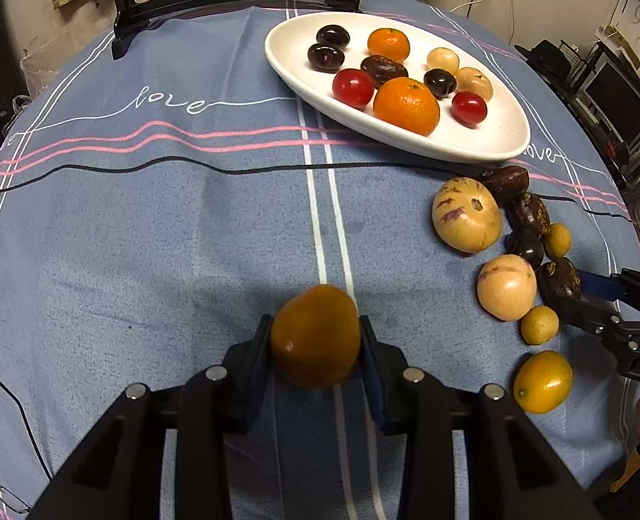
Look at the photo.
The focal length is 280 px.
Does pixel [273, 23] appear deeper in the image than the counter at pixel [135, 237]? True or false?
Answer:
True.
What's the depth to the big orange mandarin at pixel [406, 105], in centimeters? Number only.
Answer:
14.3
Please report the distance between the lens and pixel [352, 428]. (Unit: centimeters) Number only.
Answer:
10.9
